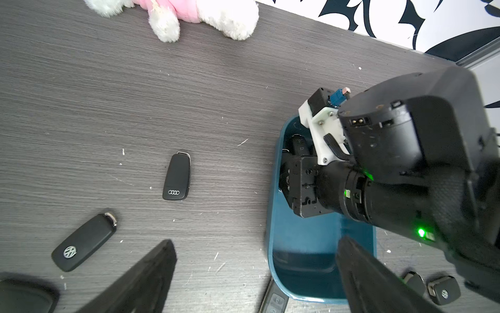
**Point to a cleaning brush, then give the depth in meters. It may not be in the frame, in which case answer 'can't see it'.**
can't see it

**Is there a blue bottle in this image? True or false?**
false

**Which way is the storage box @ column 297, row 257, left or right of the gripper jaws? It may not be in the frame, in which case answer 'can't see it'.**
right

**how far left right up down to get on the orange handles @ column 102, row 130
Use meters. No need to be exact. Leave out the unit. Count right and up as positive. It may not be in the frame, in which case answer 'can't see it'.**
can't see it

